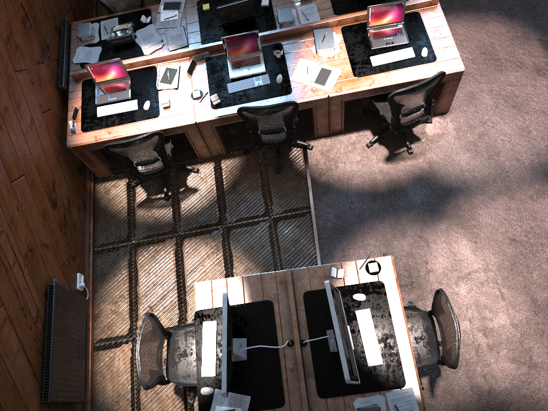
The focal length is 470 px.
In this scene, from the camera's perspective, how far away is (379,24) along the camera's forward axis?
4.97m

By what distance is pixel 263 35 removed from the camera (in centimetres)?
507

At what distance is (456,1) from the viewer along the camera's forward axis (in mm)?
5961

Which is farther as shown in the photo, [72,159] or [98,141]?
[72,159]

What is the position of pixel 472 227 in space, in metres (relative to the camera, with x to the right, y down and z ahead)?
(2.01, 0.22, 4.80)

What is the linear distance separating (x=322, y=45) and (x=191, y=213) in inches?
89.9

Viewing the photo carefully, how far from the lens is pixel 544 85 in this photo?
535 cm

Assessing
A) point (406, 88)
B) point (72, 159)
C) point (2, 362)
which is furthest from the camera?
point (72, 159)

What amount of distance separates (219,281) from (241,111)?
1.61 meters

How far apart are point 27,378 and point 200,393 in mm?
1373

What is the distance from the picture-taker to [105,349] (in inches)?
188

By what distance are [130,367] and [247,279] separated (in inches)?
64.0

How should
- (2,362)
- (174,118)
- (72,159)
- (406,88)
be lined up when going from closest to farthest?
(2,362), (406,88), (174,118), (72,159)

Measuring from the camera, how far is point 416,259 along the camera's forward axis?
187 inches

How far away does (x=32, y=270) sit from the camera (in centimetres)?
410

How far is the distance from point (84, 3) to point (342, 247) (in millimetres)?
4813

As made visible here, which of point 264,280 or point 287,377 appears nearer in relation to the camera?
point 287,377

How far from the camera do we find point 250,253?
16.4ft

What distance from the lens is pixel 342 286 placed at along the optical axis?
3.99 metres

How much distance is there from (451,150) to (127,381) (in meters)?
4.12

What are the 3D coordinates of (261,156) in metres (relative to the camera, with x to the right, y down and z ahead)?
(-0.14, -0.56, 5.44)

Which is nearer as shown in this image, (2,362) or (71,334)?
(2,362)

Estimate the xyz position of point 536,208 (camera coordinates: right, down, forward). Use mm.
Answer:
(2656, 35, 4802)
